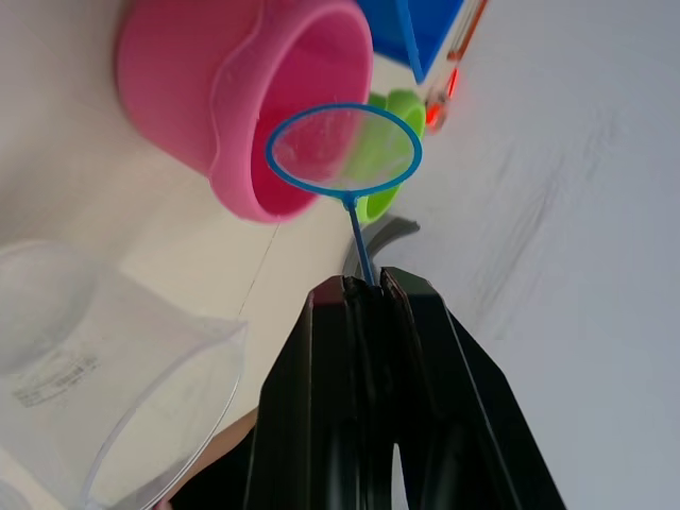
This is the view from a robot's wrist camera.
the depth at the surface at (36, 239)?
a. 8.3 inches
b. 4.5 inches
a
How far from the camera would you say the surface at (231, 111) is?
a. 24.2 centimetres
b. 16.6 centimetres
b
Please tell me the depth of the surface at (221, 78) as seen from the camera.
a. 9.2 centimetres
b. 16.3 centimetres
b
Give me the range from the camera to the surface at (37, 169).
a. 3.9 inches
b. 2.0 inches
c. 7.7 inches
c
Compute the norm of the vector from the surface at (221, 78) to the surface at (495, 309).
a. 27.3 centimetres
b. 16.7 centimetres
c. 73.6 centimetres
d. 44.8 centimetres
c
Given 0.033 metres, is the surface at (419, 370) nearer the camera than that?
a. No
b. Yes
a
